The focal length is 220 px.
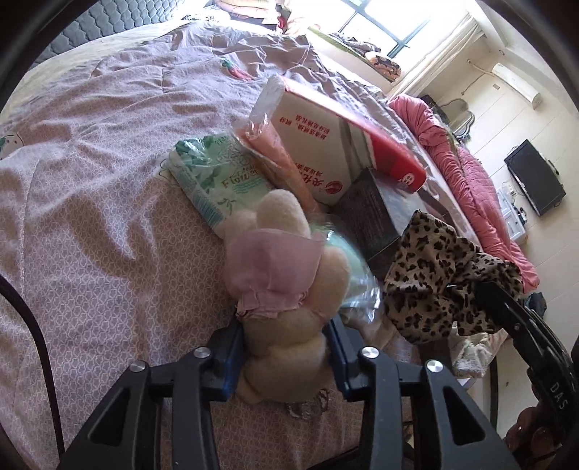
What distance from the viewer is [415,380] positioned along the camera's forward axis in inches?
2.40

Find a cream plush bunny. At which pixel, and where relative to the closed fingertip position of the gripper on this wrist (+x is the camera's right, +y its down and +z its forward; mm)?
(286, 289), offset (0, -21, -47)

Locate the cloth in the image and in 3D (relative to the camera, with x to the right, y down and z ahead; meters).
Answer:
[445, 275], at (0.092, 0.013, 0.106)

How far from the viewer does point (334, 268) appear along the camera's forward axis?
0.087 metres

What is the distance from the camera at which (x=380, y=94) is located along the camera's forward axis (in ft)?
2.027

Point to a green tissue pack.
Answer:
(213,176)

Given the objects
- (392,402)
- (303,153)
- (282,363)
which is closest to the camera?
(392,402)

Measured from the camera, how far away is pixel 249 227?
0.290 ft

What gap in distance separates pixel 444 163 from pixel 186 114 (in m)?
1.041

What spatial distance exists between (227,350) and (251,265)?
34mm

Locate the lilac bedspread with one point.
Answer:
(90,180)

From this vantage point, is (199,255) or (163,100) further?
(163,100)

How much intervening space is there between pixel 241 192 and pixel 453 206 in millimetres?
604

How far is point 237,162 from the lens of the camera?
4.93 inches

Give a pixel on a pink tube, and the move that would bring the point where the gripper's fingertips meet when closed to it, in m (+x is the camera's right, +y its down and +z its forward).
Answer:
(278, 159), offset (-0.004, -0.087, -0.015)

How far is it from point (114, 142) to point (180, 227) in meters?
0.095

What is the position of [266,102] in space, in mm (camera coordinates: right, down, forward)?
(-16, -116, 143)

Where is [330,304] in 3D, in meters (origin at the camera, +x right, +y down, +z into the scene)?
(0.017, 0.021, 0.088)

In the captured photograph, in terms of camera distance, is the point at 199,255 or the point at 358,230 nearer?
the point at 199,255

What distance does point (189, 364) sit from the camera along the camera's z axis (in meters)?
0.066

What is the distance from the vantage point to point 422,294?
0.105m

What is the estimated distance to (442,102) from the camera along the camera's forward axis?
2.085 meters
